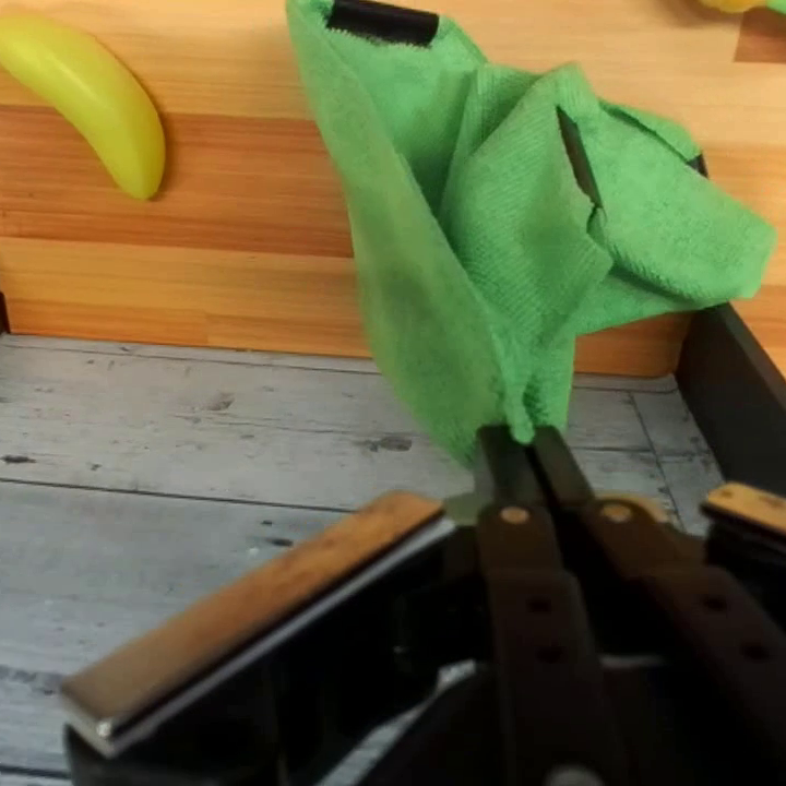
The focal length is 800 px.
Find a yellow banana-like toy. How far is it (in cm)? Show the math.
Location: (51, 56)
Opposite edges: (55, 108), (107, 50)
Span in the image = √((107 - 55)² + (108 - 50)²) = 78 px
Physical span ≈ 3.2 cm
Distance = focal length · physical span / span in the image = 800 · 3.2 / 78 = 32.8 cm
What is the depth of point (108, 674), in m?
0.09
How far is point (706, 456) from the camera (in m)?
0.33
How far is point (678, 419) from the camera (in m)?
0.36
